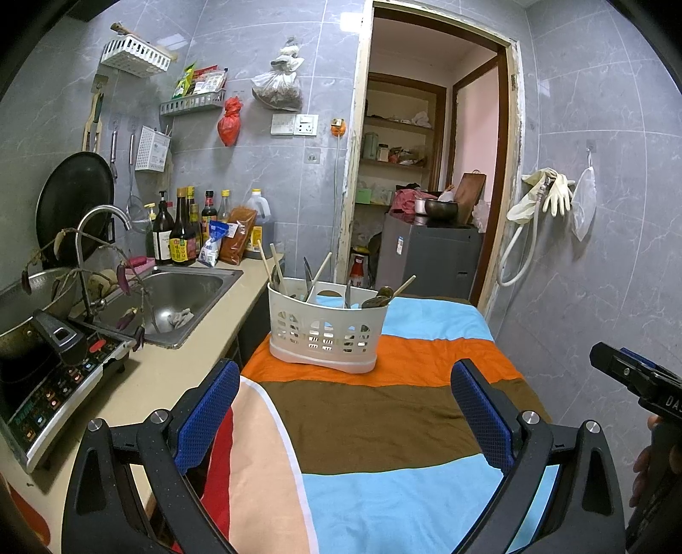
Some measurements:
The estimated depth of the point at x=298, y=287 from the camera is 43.8 centimeters.
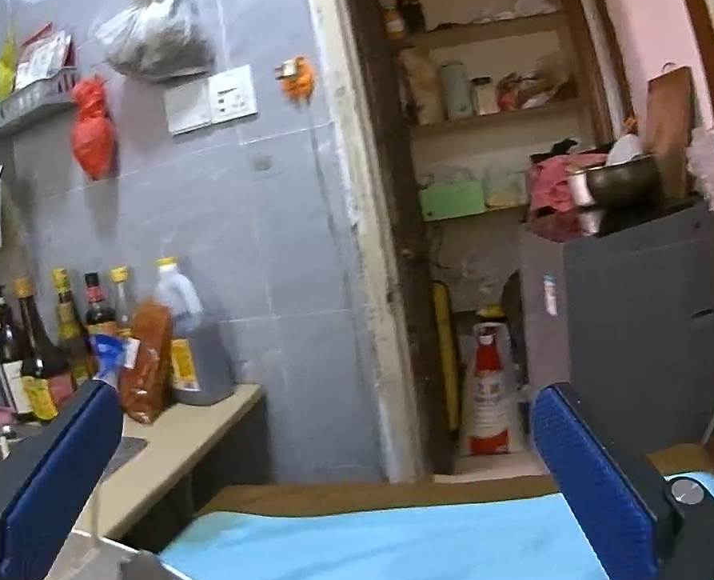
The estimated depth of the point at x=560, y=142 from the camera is 189.3 centimeters.
